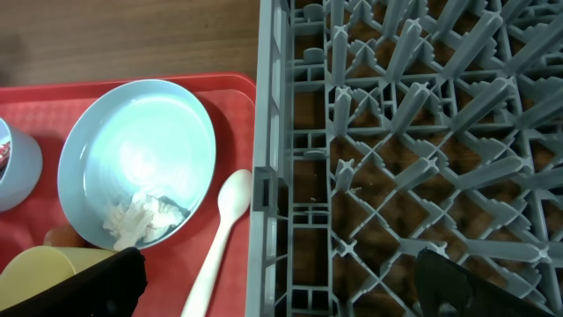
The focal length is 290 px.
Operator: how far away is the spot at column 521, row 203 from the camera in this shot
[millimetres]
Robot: ~224 millimetres
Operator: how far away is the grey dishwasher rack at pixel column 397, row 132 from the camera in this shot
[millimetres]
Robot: ~259 millimetres
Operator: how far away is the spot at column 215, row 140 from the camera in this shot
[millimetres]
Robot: ~284 millimetres
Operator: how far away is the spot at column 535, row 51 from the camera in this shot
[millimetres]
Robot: ~226 millimetres
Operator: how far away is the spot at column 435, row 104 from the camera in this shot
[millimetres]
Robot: ~262 millimetres
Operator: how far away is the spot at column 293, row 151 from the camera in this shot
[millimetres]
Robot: ~275 millimetres
